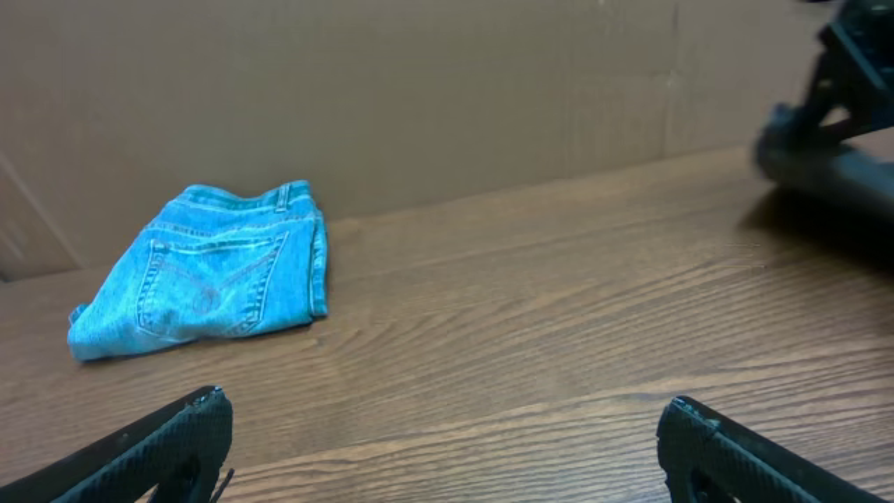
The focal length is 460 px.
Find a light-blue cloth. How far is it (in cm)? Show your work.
Pixel: (218, 273)
Edges: (106, 279), (326, 244)
Size in the image = √((326 − 106)² + (279 − 244)²) = 223 px
Actual size ≈ 21.8 cm
Distance = focal length × actual size ÷ size in the image = 460 × 21.8 ÷ 223 = 45.0 cm
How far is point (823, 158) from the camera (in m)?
0.358
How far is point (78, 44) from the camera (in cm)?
47.2
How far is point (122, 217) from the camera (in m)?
0.577
